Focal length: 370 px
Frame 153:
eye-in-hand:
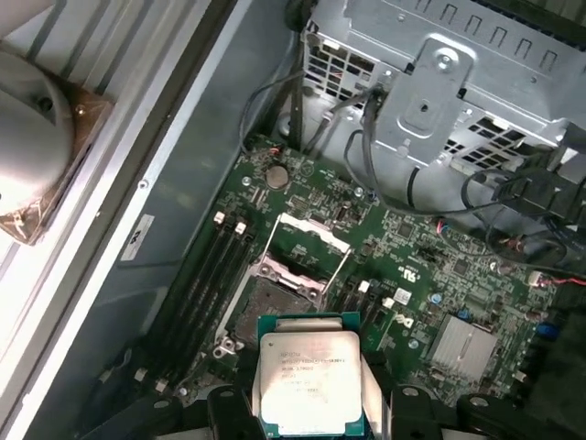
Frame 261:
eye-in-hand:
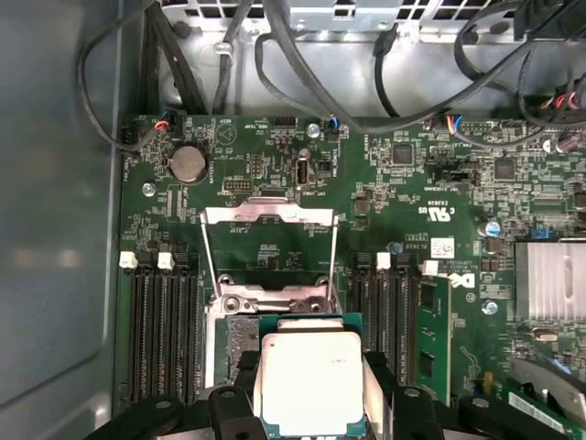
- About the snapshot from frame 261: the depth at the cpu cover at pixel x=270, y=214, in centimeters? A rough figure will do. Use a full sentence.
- From the look of it, the cpu cover at pixel x=270, y=214 is 21 cm from the camera.
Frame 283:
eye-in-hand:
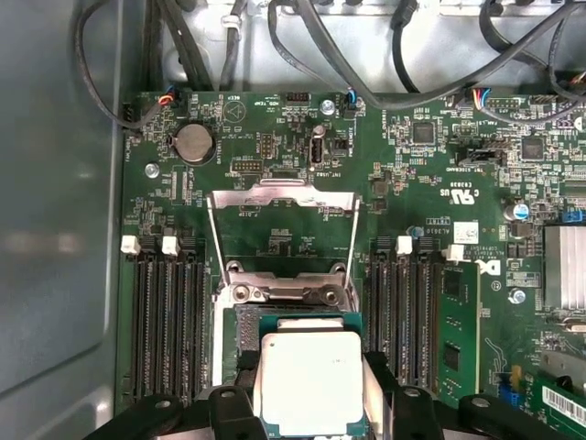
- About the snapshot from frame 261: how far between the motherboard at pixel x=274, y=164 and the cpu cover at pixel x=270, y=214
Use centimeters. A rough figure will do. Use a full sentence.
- A straight line from the motherboard at pixel x=274, y=164 to the cpu cover at pixel x=270, y=214 would be 3 cm long.
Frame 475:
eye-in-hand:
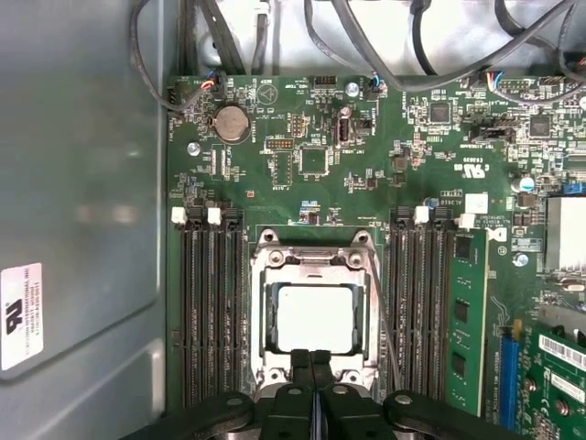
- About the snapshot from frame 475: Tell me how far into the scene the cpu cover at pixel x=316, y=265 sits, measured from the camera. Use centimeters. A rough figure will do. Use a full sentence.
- From the look of it, the cpu cover at pixel x=316, y=265 is 21 cm from the camera.
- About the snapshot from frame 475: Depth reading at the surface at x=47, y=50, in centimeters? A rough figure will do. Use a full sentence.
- The estimated depth of the surface at x=47, y=50 from the camera is 12 cm.
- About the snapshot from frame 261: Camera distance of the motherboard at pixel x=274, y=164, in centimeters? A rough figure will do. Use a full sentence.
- The motherboard at pixel x=274, y=164 is at a depth of 21 cm.
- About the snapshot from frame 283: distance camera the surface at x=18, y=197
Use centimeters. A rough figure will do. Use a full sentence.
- The surface at x=18, y=197 lies at roughly 13 cm from the camera.
